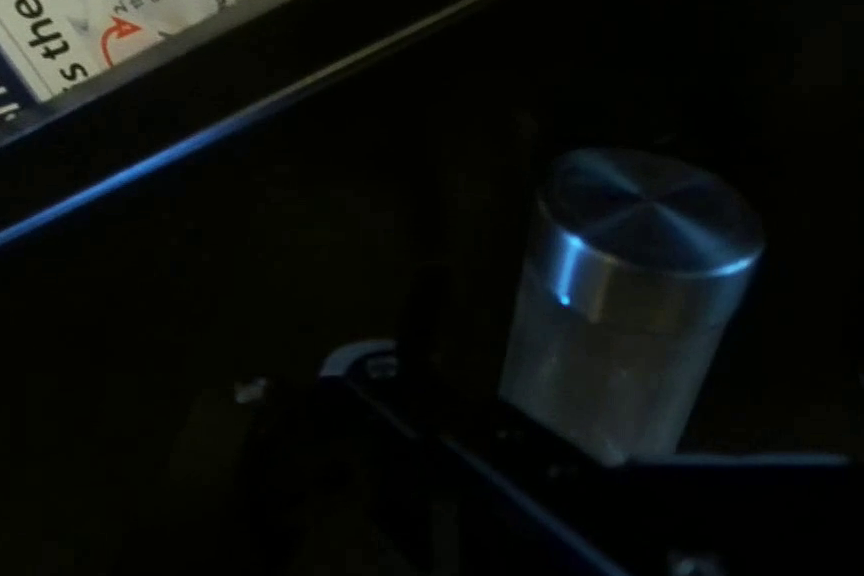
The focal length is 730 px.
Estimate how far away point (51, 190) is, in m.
0.15
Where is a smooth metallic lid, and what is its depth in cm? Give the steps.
Location: (646, 249)
Edges: (535, 223), (757, 260)
Size in pixels = √((757 − 535)² + (260 − 223)²) = 225 px
True size ≈ 4.0 cm
Distance from the camera = focal length × true size ÷ size in pixels = 730 × 4.0 ÷ 225 = 13.0 cm
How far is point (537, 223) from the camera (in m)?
0.14
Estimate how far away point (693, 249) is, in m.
0.13
